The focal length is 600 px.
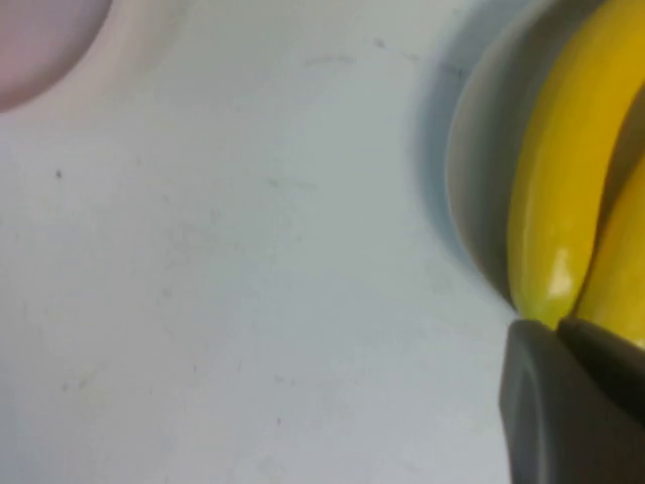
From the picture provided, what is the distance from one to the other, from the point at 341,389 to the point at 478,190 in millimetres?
125

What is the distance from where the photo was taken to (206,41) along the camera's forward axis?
11.97 inches

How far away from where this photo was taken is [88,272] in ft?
1.092

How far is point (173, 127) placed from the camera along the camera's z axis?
314mm

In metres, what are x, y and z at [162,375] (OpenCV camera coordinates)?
(-0.083, 0.070, 0.334)

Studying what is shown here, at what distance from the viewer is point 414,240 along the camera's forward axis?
0.999 ft

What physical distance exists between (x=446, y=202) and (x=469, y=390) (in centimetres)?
9.8

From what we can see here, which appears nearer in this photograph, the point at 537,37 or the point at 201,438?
the point at 537,37

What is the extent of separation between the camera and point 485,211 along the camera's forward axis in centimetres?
29.2

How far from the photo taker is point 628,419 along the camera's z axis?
3.17 inches

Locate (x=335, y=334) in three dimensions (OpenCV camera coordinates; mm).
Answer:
(11, 45, 319)

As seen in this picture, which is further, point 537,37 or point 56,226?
point 56,226

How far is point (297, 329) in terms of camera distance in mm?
321

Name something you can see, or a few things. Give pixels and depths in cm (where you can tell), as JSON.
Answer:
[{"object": "pink plate", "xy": [39, 39], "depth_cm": 31.4}, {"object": "bananas", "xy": [564, 193]}, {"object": "grey plate", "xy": [478, 183], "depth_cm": 29.2}]

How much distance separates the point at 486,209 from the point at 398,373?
0.096 meters

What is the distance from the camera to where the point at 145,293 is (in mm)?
330

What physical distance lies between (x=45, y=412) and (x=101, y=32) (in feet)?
0.690
